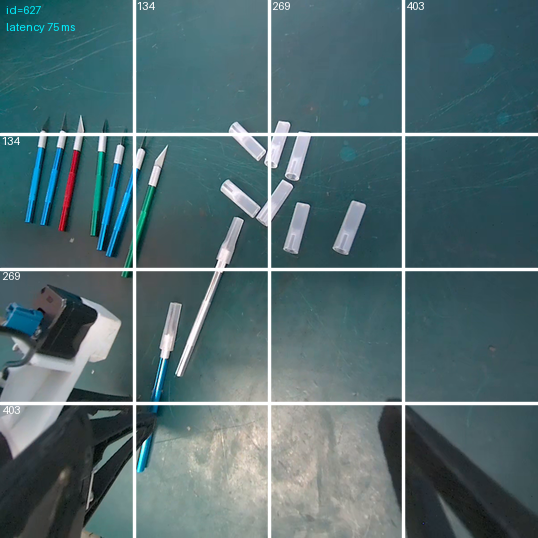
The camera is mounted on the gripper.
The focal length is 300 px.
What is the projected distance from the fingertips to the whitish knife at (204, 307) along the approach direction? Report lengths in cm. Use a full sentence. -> Projected onto the approach axis, the distance from the fingertips to the whitish knife at (204, 307) comes to 16.5 centimetres.
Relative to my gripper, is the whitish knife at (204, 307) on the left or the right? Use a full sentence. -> With respect to the fingers, the whitish knife at (204, 307) is located on the left.
